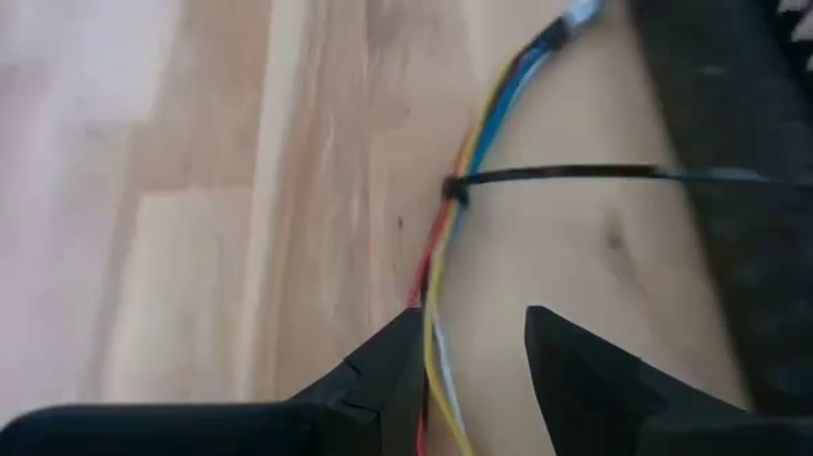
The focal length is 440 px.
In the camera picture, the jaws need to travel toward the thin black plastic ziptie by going up.
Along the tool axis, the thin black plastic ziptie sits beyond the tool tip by 4.0 centimetres.
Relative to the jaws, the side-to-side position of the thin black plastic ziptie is 10.9 centimetres to the right.
